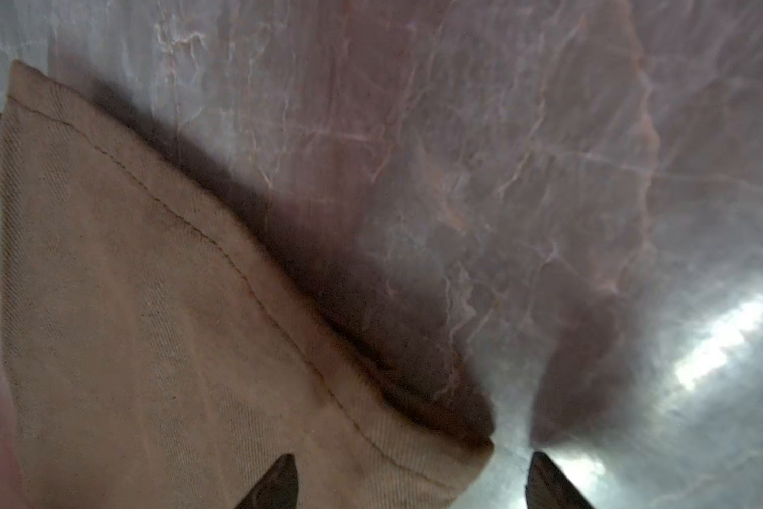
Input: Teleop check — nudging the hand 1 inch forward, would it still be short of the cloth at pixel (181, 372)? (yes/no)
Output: yes
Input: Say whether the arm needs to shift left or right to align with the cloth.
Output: That's left.
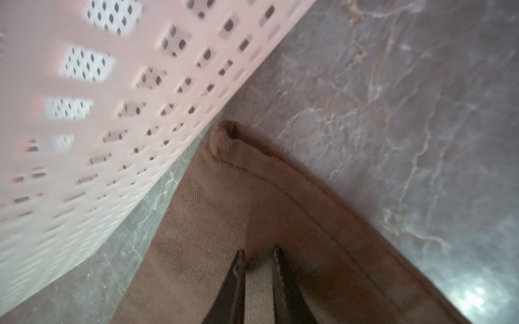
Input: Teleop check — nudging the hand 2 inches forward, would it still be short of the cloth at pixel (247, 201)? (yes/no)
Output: no
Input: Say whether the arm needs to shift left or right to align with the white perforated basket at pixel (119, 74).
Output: That's left.
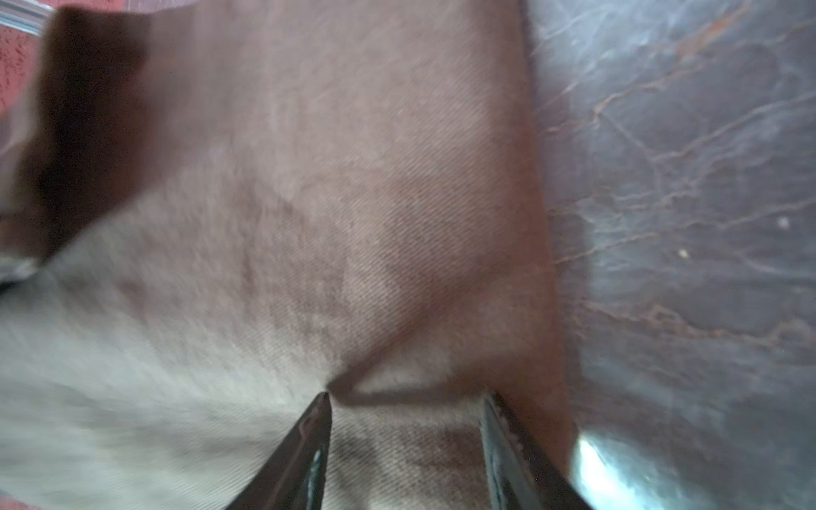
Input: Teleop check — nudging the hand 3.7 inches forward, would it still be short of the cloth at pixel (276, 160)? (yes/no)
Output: no
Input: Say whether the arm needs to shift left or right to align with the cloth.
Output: That's left.
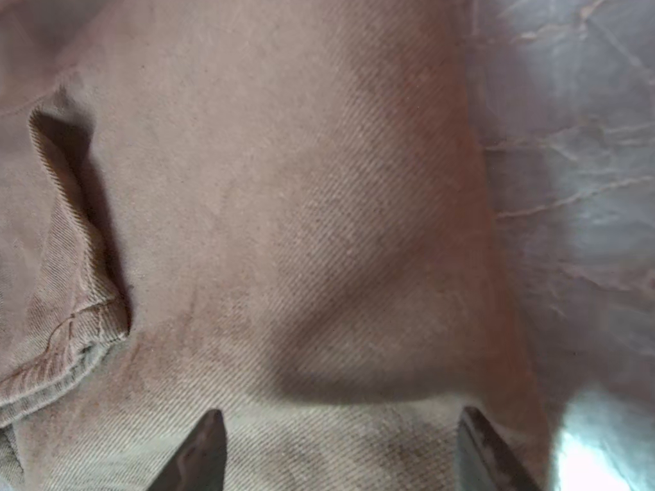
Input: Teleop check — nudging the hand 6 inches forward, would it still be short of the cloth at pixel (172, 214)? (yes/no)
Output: no
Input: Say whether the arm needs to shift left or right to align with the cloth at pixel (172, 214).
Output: That's left.
